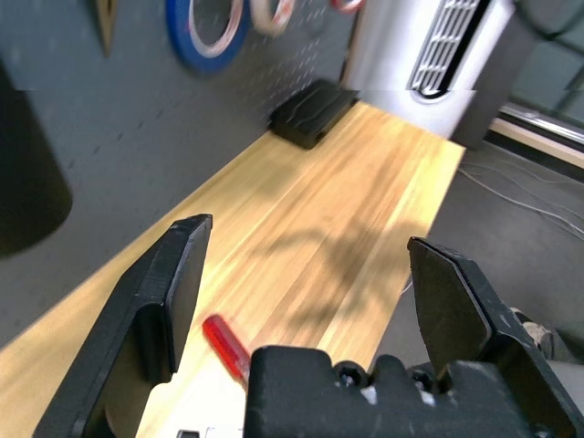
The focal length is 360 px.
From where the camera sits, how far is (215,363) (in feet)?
1.119

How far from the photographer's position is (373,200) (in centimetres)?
49.5

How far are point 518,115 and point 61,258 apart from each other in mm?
2071

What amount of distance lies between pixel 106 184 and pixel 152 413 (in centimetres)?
20.4

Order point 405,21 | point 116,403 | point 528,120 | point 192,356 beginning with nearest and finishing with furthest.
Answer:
point 116,403 → point 192,356 → point 405,21 → point 528,120

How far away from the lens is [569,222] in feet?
4.525

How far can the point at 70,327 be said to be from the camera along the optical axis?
35.0cm

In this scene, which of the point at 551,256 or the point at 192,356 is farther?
the point at 551,256

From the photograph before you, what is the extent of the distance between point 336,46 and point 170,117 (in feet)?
1.288

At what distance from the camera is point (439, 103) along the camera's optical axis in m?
0.957

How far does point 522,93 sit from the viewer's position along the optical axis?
1817 millimetres

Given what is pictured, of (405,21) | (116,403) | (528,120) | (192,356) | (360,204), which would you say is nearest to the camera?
(116,403)

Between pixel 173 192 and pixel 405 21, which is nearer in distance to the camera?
pixel 173 192

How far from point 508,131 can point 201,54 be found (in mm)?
1878

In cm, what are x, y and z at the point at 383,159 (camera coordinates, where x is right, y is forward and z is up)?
(14.6, 56.1, 9.6)

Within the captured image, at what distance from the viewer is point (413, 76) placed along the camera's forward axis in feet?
3.051

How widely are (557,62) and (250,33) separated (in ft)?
6.143

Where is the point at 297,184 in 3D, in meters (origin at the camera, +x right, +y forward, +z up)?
(0.010, 0.511, 0.051)

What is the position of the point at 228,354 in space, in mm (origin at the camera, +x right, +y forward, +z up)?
(-58, 342, -126)

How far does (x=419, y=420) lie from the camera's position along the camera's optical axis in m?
0.055

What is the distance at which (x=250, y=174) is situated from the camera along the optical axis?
51.8 centimetres

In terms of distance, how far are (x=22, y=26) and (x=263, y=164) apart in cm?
34.0

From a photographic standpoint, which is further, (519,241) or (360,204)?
(519,241)
